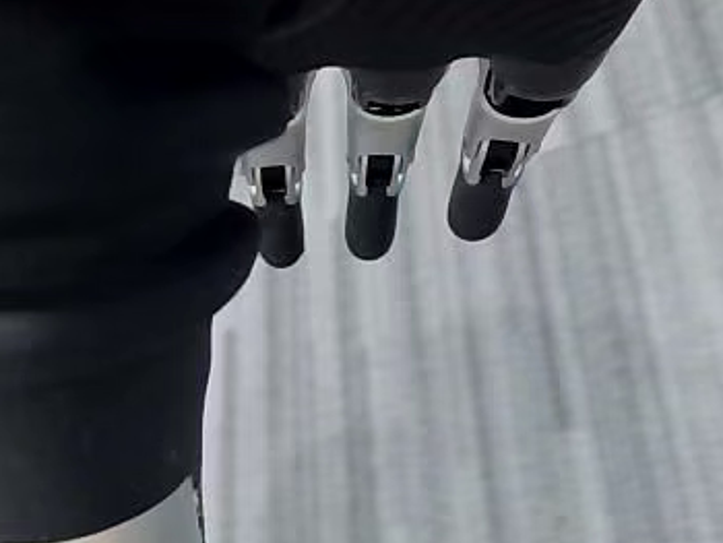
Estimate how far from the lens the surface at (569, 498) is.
54.8 centimeters from the camera.
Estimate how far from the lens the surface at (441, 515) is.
57.6 centimeters from the camera.
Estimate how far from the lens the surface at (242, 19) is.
5.1 centimeters from the camera.
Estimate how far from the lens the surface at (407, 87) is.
13.6 centimeters from the camera.
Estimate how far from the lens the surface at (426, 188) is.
75.7 centimeters from the camera.
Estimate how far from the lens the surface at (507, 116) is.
12.8 centimeters from the camera.
